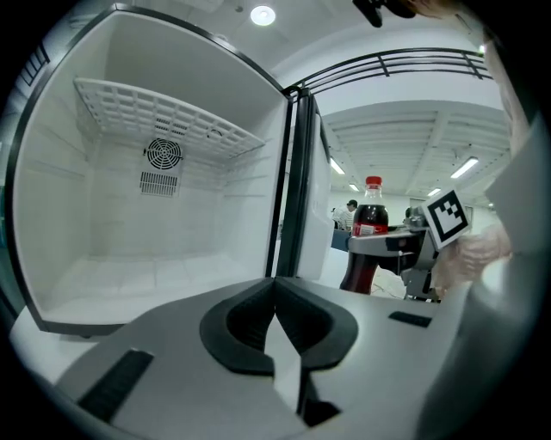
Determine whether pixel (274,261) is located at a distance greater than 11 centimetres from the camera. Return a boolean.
true
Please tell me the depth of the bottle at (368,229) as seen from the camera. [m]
0.184
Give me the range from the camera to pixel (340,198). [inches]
194.7
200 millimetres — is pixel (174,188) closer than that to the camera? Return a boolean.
false
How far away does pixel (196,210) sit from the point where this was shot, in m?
0.326
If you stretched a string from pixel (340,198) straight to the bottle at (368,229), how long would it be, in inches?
214.7
